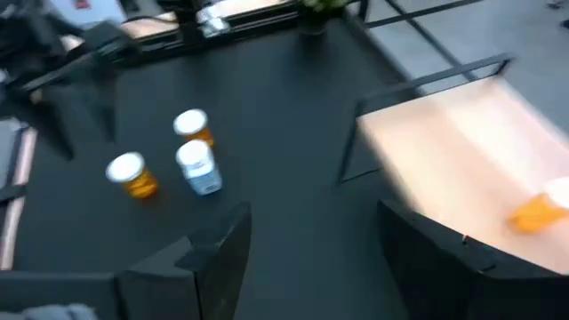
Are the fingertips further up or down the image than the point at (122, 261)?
up
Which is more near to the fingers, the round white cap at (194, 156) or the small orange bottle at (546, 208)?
the small orange bottle
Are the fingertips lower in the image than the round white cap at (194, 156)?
yes
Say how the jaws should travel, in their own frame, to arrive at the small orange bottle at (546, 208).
21.0 cm to the right, then 6.7 cm down, then 11.7 cm forward
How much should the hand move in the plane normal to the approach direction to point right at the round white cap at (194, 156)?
14.0 cm to the left, then 8.0 cm down
